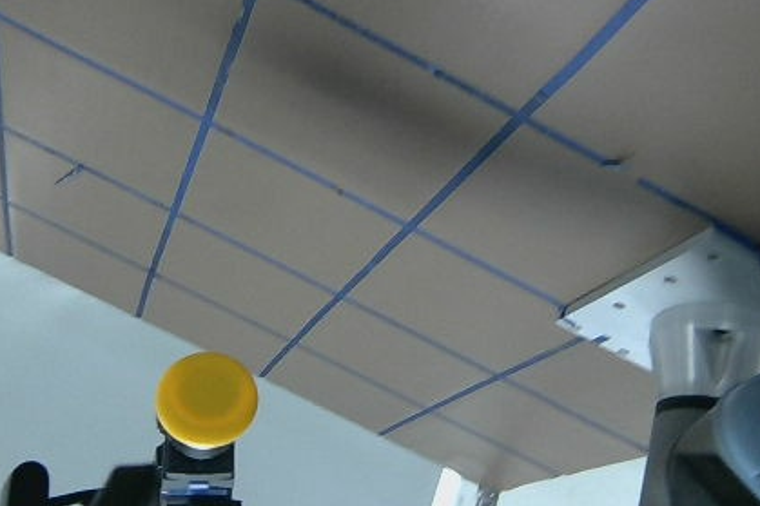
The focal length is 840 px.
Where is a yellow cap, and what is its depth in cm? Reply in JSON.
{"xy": [205, 399], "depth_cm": 44.8}
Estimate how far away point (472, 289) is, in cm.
94.6
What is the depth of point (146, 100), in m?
0.87
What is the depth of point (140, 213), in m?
1.10
